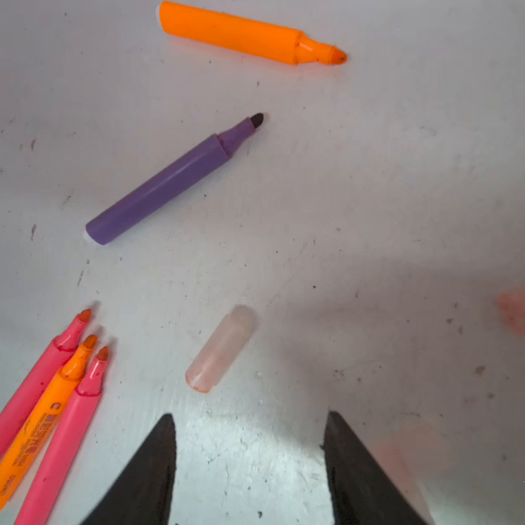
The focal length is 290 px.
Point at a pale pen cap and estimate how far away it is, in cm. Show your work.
Position in the image: (220, 347)
Opposite edges: (193, 389), (251, 308)
Size in the image = sqrt((251 - 193)^2 + (389 - 308)^2) = 100 px
Physical size ≈ 5.1 cm
Depth = focal length * physical size / size in the image = 290 * 5.1 / 100 = 14.8 cm
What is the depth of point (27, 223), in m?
0.210
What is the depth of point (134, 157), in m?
0.188
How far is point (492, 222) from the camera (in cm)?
12.4
